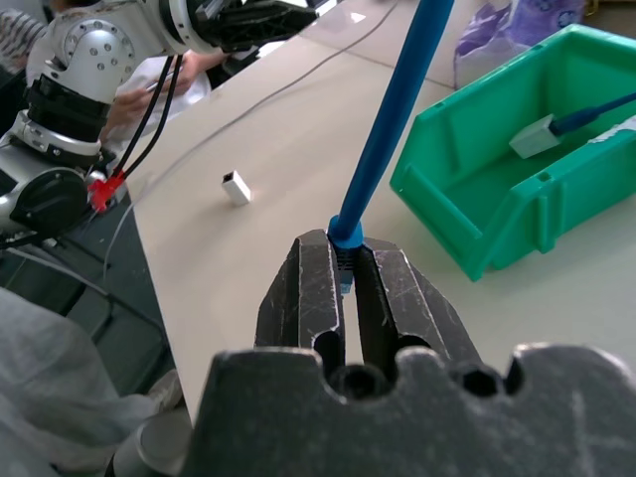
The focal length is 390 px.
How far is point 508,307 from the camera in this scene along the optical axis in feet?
0.81

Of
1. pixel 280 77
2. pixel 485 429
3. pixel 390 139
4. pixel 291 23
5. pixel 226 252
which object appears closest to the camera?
pixel 485 429

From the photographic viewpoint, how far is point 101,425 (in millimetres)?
1036

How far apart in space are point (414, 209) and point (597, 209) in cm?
11.9

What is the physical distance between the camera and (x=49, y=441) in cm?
93.1

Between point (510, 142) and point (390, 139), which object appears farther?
point (510, 142)

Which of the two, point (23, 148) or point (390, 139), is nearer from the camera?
point (390, 139)

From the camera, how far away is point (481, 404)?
0.05 meters

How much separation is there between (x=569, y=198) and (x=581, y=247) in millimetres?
40

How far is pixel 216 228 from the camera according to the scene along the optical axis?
17.23 inches

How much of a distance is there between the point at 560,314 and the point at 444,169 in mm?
141

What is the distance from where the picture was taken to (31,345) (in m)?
0.84

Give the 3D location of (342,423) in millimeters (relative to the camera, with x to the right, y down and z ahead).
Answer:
(4, 23, 49)

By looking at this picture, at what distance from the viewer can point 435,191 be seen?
27.7cm

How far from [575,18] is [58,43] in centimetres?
46.0

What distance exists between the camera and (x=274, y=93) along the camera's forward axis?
1.999 feet

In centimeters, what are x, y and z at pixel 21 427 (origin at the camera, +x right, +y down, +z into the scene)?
(-65.1, 42.8, 87.6)

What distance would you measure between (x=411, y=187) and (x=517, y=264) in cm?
9.3

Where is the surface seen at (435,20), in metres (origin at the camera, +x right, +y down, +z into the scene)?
(0.021, -0.037, 0.067)

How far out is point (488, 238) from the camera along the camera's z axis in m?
0.24

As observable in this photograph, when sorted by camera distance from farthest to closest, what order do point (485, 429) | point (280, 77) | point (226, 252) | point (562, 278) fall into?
point (280, 77) > point (226, 252) > point (562, 278) > point (485, 429)

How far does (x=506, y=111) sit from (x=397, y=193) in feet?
0.35

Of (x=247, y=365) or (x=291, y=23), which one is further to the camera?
(x=291, y=23)
